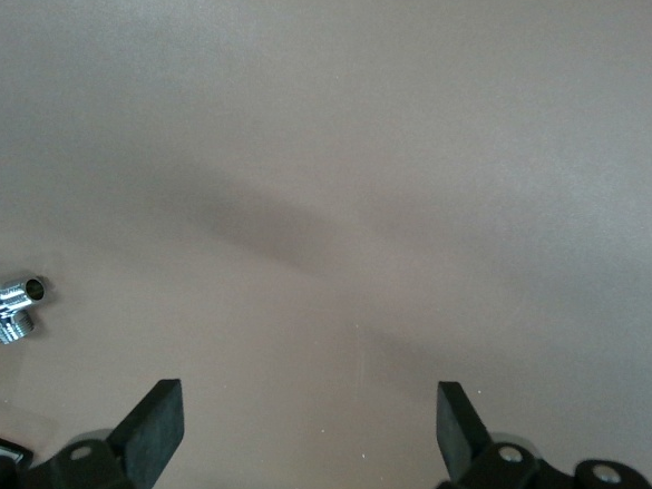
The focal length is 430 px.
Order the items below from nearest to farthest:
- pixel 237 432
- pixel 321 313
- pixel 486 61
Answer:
pixel 486 61 < pixel 321 313 < pixel 237 432

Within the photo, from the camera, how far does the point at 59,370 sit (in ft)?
1.011

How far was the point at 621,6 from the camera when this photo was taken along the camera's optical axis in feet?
0.722

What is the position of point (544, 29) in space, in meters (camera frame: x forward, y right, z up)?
(0.226, 0.117, 0.115)

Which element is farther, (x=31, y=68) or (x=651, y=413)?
(x=651, y=413)

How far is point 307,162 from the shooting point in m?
0.255

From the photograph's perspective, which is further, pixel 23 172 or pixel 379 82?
pixel 23 172

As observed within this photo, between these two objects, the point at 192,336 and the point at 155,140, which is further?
the point at 192,336

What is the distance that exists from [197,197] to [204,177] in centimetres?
1.3

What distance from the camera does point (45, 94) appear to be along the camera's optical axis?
255 millimetres

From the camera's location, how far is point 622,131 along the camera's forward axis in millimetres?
237

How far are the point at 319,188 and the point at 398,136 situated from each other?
55 millimetres

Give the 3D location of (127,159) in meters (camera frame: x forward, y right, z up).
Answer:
(0.262, -0.120, 0.051)

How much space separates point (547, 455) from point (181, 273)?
11.12 inches

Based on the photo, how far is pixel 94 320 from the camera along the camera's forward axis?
295 mm

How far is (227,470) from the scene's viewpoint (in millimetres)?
323

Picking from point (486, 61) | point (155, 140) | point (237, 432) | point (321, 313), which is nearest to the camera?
point (486, 61)

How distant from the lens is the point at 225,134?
253mm

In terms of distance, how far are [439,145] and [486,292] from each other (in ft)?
0.318

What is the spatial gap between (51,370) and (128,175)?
0.157 m

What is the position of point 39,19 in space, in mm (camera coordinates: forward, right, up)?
(243, -160, 126)

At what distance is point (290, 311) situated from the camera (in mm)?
282
